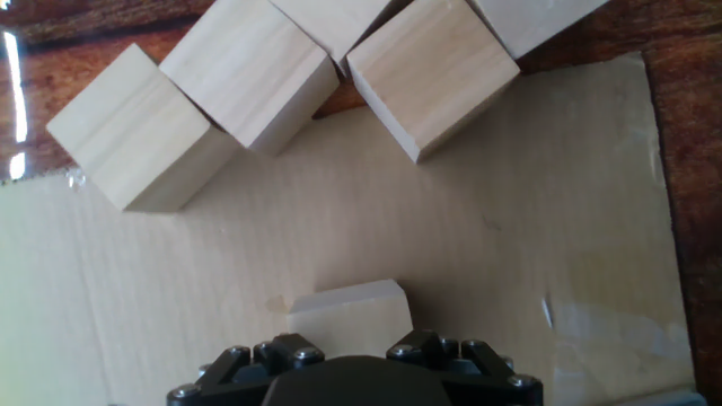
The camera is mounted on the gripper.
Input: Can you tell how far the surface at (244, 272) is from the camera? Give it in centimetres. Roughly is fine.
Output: roughly 31 centimeters
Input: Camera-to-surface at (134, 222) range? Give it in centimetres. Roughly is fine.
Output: roughly 31 centimeters
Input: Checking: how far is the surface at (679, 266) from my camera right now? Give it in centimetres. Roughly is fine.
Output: roughly 31 centimeters
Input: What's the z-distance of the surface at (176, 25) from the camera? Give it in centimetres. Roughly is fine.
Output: roughly 31 centimeters
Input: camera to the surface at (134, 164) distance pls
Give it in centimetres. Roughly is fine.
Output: roughly 25 centimeters
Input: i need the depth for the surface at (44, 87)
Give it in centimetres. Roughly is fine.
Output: roughly 31 centimeters
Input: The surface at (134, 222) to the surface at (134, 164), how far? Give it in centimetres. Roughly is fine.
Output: roughly 8 centimeters
